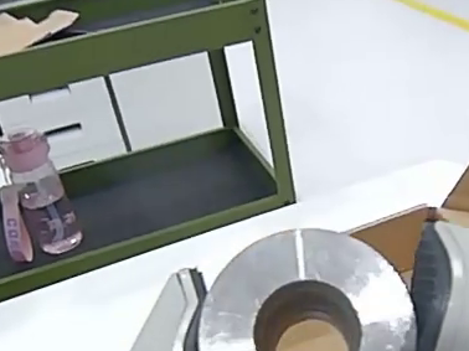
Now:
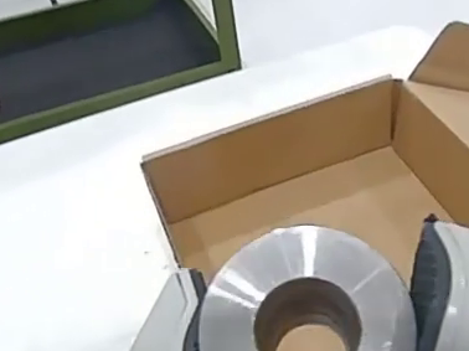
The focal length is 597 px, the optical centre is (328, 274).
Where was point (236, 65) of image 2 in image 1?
[291, 198]
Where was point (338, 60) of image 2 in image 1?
[381, 191]
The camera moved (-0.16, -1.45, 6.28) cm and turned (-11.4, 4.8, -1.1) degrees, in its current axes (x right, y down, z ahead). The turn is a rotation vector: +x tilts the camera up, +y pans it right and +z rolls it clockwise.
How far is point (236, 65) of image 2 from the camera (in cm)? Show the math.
Match in image 1: (291, 198)
Lens distortion: small
Without the rotation = (291, 198) rotated by (11.4, -4.8, 1.1) degrees = (240, 70)
Disparity in y = 70 − 65 = 5 px, too small to triangulate
Depth by eye ≈ 91.4 cm
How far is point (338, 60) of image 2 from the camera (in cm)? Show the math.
Match in image 1: (381, 191)
Lens distortion: small
Without the rotation = (381, 191) rotated by (11.4, -4.8, 1.1) degrees = (335, 66)
Disparity in y = 66 − 60 = 6 px, too small to triangulate
Depth by eye ≈ 61.4 cm
